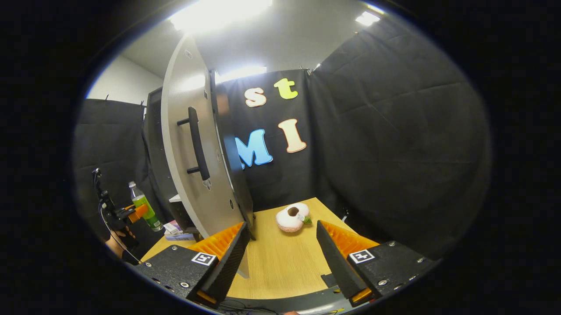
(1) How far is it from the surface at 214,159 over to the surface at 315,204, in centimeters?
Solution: 68.9cm
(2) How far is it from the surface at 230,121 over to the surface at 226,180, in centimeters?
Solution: 40.3cm
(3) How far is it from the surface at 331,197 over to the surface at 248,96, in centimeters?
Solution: 114.8cm
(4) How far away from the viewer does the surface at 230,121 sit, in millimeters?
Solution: 695mm
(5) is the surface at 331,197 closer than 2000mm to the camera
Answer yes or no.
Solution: Yes
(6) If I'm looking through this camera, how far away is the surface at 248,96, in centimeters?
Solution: 102.4cm
